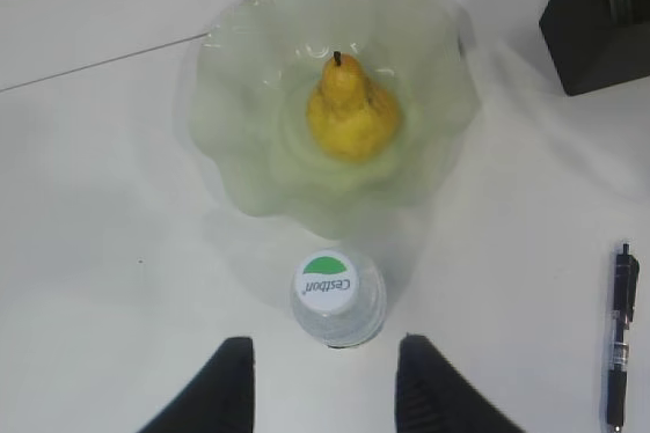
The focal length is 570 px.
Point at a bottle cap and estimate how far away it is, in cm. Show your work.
Position in the image: (327, 278)
Edge pixels: (294, 282), (358, 282)
Size in the image = 358 − 294 = 64 px
True size ≈ 3.1 cm
Distance from the camera = focal length × true size ÷ size in the image = 570 × 3.1 ÷ 64 = 27.6 cm
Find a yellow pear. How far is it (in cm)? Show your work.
Position in the image: (352, 112)
Edge pixels: (319, 84), (381, 146)
Size in the image = √((381 − 319)² + (146 − 84)²) = 88 px
True size ≈ 6.7 cm
Distance from the camera = focal length × true size ÷ size in the image = 570 × 6.7 ÷ 88 = 43.4 cm
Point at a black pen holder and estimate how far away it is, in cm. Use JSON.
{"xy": [597, 54], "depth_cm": 40.7}
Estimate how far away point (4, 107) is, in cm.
52.6
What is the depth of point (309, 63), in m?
0.494
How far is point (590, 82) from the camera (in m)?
0.449
